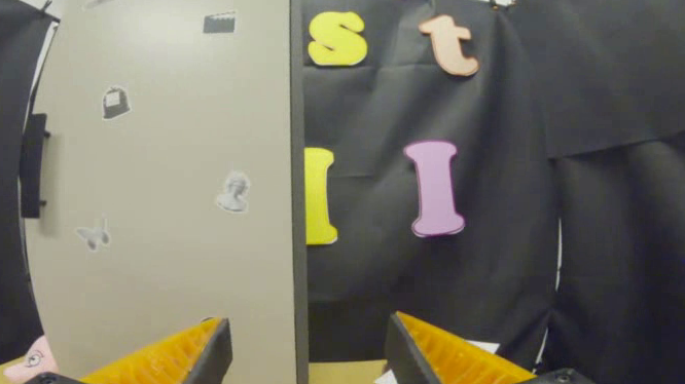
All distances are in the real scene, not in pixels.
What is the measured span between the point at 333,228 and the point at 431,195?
0.31 meters

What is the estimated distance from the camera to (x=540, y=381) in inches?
2.85

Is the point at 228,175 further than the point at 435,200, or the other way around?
the point at 435,200

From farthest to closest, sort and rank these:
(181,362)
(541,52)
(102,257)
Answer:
(541,52) → (102,257) → (181,362)

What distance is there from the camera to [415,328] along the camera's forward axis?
0.13m

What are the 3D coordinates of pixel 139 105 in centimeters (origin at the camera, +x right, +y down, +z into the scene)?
(-21.2, -10.7, 28.9)

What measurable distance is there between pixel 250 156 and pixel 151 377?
0.860ft

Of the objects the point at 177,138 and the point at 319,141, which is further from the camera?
the point at 319,141

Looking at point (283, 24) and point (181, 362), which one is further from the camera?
point (283, 24)

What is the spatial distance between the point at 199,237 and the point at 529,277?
983 mm

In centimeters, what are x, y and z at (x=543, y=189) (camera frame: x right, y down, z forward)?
(61.4, -0.9, 86.6)

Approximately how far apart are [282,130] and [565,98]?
0.82 meters

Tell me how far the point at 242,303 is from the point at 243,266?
45 mm

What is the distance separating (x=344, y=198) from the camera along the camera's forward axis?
3.199ft

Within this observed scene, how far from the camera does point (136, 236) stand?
0.28m

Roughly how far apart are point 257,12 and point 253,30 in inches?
1.21

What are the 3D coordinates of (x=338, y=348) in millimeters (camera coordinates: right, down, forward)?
(2, 561, 933)

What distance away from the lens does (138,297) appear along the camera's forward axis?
0.28 metres

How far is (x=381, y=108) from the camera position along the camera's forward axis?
0.99m

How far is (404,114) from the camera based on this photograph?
98.0 centimetres

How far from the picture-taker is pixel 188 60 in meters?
0.30

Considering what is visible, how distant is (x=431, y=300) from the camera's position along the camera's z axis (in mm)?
935

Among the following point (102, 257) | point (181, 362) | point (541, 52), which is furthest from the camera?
point (541, 52)
